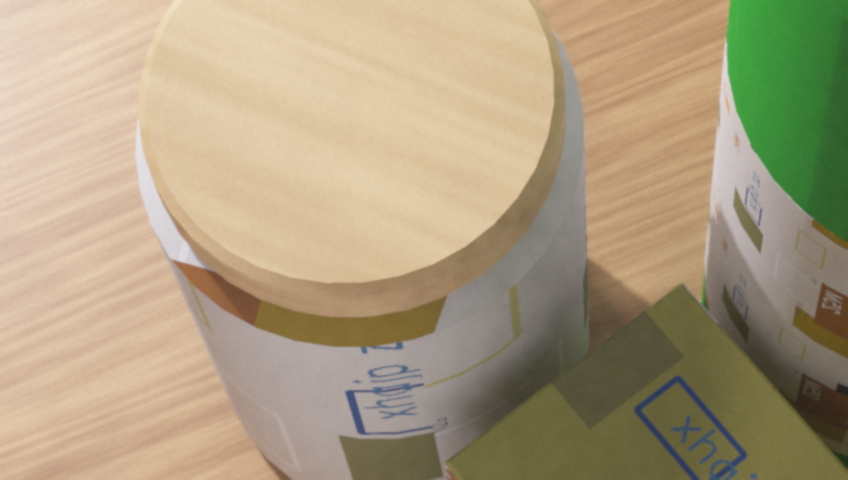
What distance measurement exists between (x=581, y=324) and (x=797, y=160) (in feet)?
0.45

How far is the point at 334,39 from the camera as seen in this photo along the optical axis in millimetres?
491

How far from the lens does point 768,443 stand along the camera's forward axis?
516 millimetres

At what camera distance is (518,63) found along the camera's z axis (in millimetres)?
487

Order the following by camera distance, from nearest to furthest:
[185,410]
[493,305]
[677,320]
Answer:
[493,305]
[677,320]
[185,410]

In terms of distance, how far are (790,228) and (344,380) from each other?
96mm

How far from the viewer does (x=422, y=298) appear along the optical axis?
48.1 centimetres

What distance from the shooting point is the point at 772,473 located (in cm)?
51.3

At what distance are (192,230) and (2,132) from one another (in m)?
0.18

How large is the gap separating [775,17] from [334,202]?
0.340 feet

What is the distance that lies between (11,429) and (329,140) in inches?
6.63

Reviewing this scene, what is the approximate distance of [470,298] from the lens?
1.604 feet

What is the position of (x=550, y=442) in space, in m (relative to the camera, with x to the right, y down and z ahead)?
(0.026, 0.041, 0.519)

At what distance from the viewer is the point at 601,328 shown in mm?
616

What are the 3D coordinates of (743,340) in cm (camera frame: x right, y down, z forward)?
(6.8, 2.1, 54.5)

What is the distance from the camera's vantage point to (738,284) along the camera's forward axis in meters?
0.52

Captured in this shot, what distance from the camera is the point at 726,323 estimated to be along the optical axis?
55.3 centimetres

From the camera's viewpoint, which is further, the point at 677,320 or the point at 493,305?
the point at 677,320

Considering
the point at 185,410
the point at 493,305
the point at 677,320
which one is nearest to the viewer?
the point at 493,305

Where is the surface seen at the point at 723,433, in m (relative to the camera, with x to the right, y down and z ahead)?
(0.060, 0.039, 0.517)

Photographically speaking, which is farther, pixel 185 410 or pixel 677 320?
pixel 185 410

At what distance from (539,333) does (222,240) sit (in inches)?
3.26
